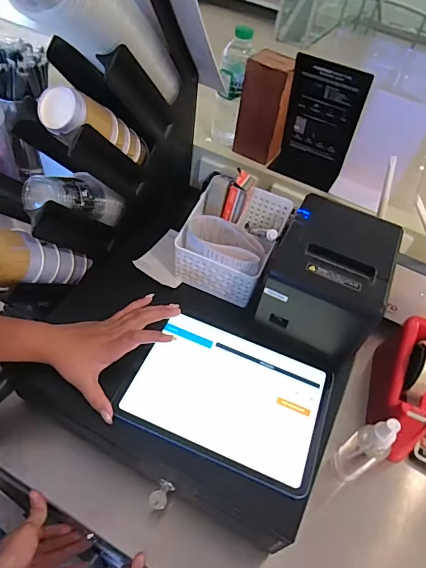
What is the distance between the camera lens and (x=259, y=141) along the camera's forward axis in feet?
2.46

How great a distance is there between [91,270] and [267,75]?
1.412 feet

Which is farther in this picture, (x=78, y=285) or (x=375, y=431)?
(x=78, y=285)

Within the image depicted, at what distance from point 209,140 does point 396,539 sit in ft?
3.89

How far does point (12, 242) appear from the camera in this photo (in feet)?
1.70

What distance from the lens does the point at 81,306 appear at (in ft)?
2.29

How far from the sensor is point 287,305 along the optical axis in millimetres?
526

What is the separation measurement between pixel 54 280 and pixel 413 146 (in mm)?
601

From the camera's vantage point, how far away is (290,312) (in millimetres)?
528

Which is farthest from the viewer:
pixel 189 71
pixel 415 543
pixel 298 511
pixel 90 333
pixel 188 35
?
pixel 415 543

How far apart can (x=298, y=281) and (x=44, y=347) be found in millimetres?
321

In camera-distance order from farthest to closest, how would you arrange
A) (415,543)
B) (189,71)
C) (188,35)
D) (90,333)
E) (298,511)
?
(415,543), (189,71), (188,35), (90,333), (298,511)

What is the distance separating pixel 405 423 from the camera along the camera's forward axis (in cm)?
54.1

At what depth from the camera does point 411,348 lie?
2.021ft

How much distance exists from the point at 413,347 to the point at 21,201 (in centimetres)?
61.0

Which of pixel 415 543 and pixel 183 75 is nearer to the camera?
pixel 183 75

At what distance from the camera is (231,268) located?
55.5 cm

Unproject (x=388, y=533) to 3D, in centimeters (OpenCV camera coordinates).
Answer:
(50.3, 71.7, 115.9)

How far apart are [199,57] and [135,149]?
0.552 feet

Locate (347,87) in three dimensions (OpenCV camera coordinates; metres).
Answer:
(0.209, -0.306, 0.638)

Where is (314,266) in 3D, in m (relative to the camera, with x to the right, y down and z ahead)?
(0.121, -0.021, 0.487)

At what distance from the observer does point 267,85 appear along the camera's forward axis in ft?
2.19

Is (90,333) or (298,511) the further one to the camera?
(90,333)
